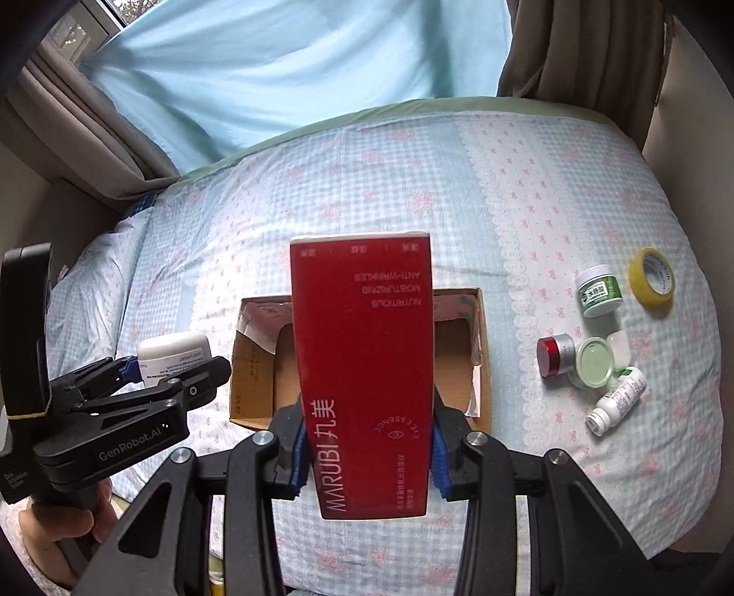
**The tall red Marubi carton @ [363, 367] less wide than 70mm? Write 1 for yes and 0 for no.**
1

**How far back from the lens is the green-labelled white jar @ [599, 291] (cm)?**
28cm.

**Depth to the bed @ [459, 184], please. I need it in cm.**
44cm.

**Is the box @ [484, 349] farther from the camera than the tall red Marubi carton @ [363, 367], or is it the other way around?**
The box.

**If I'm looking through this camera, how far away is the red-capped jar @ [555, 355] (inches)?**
11in.

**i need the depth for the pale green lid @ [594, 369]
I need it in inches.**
11in.

